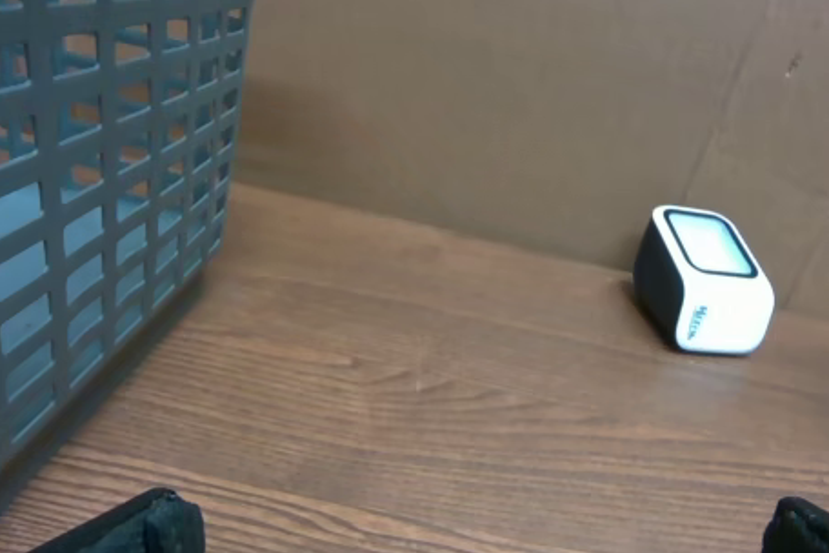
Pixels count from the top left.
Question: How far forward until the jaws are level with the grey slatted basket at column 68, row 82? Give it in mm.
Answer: 148mm

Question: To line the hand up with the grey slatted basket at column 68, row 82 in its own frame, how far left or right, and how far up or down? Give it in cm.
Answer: Left by 14.2cm, up by 5.5cm

